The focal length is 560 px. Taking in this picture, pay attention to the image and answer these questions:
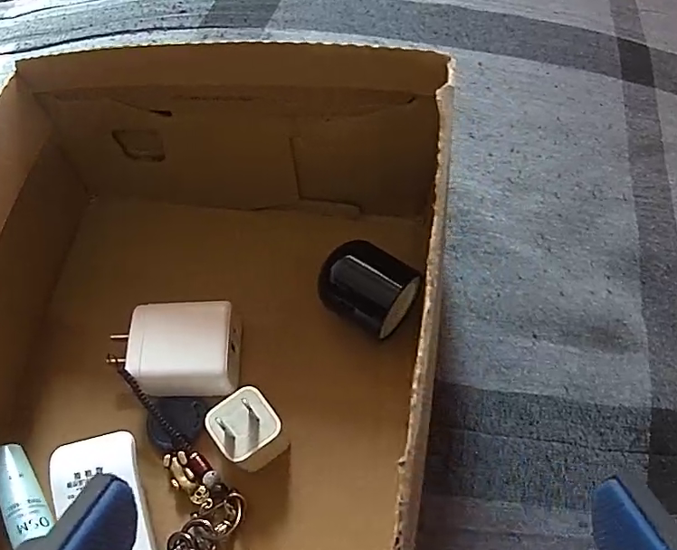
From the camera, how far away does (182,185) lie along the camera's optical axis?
0.305m

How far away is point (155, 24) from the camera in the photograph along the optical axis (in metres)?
0.409

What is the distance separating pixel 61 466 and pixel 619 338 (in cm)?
28.4

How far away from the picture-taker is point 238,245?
0.991ft

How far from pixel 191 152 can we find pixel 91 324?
10.8 cm

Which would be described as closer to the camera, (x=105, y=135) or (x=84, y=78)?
(x=84, y=78)

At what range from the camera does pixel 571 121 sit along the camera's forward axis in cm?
33.5

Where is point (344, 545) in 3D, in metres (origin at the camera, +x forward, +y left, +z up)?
(0.224, -0.002, -0.118)

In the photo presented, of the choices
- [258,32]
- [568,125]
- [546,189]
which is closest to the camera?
[546,189]

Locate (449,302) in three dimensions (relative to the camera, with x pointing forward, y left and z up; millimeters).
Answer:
(280, -56, -14)

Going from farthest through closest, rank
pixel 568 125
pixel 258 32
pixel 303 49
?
pixel 258 32
pixel 568 125
pixel 303 49

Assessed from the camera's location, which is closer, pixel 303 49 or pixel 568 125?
pixel 303 49

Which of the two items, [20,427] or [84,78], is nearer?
[84,78]

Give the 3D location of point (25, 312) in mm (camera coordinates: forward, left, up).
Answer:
(271, 172, -18)

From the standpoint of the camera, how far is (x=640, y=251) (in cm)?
28.6

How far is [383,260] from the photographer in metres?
0.253

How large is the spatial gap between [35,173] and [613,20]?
43.5 cm

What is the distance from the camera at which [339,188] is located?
0.952ft

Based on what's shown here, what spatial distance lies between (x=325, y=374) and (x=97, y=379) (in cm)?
12.1

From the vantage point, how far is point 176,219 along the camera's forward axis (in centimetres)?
31.5

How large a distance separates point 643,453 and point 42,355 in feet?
1.056

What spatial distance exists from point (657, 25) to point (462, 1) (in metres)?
0.174

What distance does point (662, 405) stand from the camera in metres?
0.242
